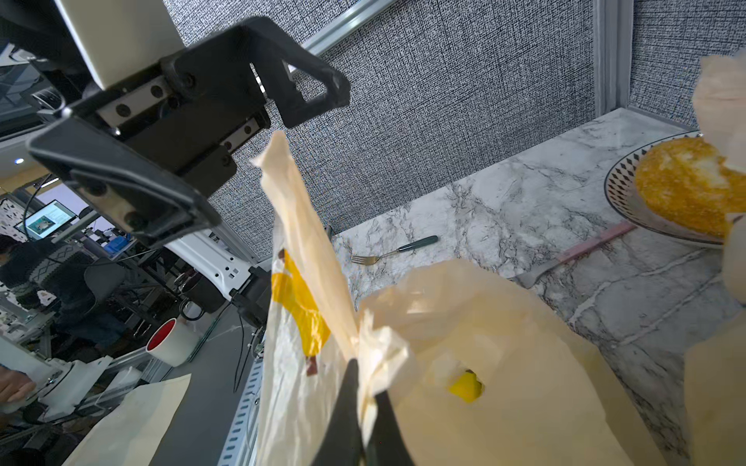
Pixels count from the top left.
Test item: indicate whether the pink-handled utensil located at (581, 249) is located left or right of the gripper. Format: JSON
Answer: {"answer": "right"}
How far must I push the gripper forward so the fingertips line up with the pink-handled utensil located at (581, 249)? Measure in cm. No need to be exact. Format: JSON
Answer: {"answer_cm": 26}
